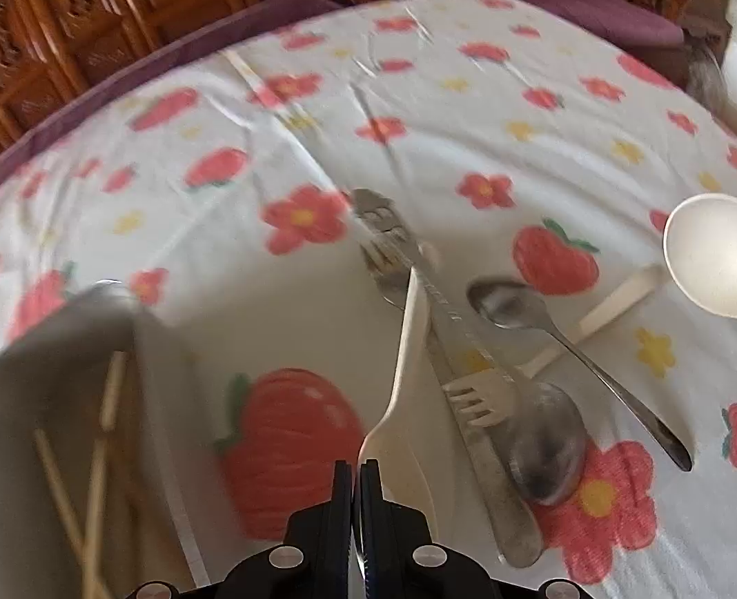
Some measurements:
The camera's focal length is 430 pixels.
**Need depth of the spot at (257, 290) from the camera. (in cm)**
Estimated at 22.5 centimeters.

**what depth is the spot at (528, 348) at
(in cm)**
Roughly 18.8 centimeters from the viewpoint.

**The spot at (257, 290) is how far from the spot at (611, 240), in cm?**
It comes to 20.3 centimeters.

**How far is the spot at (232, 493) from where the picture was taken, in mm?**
I'd say 165 millimeters.

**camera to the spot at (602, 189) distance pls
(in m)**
Depth: 0.242 meters.

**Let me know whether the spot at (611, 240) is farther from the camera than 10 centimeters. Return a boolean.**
True

